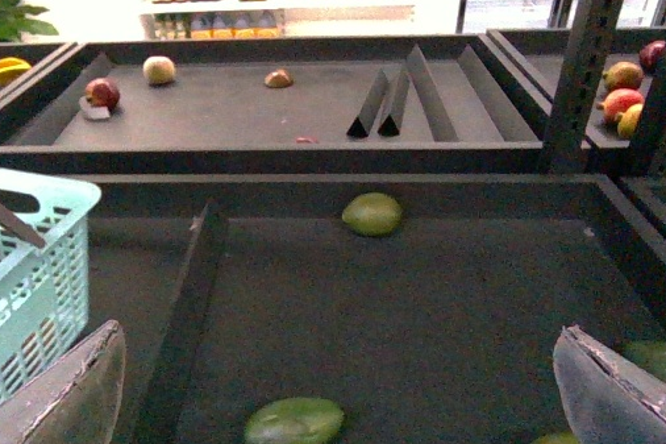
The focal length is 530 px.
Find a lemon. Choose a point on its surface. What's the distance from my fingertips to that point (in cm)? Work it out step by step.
Where the fingertips would meet: pixel (337, 344), depth ≈ 10.0 cm
Lemon: pixel (373, 214), depth ≈ 81.3 cm
Ahead = object depth - fingertip depth = 81.3 - 10.0 = 71.3 cm
Right of the fingertips ≈ 11.0 cm
Down from the fingertips ≈ -4.2 cm
Straight-line distance = √(ahead² + right² + down²) = √(71.3² + 11.0² + (-4.2)²) = 72.3 cm
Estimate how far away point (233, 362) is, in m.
0.624
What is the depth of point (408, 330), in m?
0.661
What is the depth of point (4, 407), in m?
0.073
